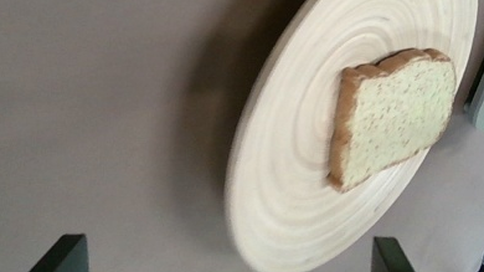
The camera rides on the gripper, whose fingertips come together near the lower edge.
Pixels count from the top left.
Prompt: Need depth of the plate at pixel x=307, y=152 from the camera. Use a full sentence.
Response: By my estimate, the plate at pixel x=307, y=152 is 0.370 metres from the camera.

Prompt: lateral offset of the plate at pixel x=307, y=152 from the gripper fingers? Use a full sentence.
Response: To be in line with the plate at pixel x=307, y=152, the fingertips should slide 0.046 metres right.

